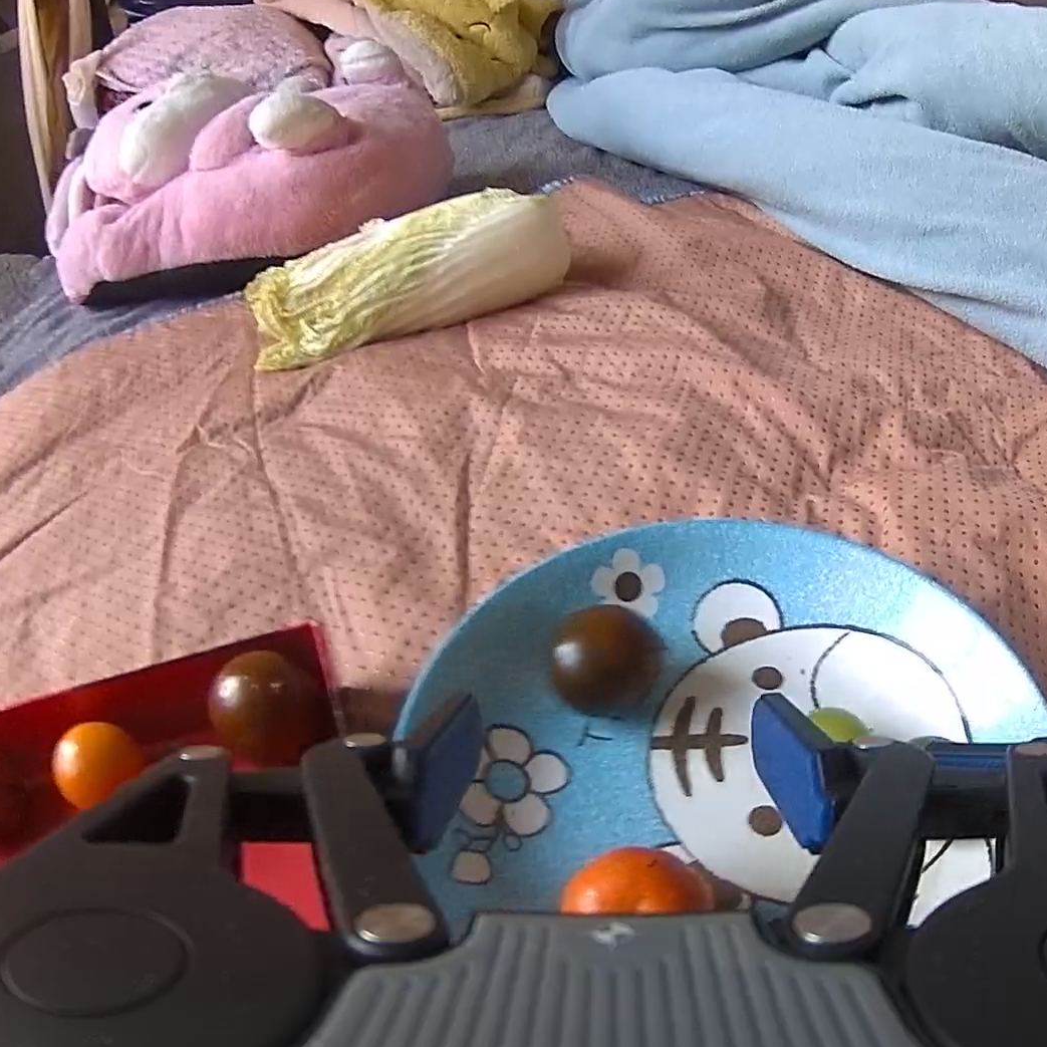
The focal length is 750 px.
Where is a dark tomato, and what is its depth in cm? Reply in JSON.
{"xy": [605, 659], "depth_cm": 22.7}
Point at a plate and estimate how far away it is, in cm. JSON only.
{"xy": [937, 603], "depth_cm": 24.6}
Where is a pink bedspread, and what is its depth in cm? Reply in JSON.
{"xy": [505, 433], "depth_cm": 35.8}
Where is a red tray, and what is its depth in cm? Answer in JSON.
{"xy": [274, 874], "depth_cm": 19.0}
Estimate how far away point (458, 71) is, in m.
0.953
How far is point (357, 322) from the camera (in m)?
0.422
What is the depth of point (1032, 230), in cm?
38.9
